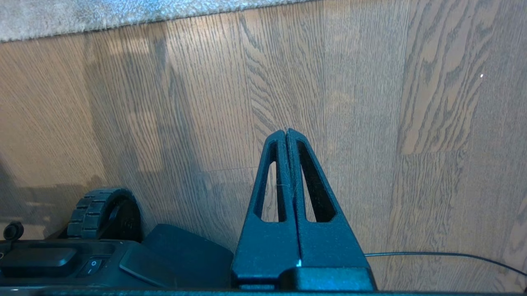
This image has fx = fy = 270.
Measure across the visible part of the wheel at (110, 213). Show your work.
Actual size: about 12.6 cm
Edges: (73, 212), (139, 215)
Size in pixels = sqrt((139 - 73)^2 + (215 - 212)^2) = 66 px
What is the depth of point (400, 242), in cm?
56.3
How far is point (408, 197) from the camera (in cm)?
51.6
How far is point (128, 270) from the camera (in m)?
0.339
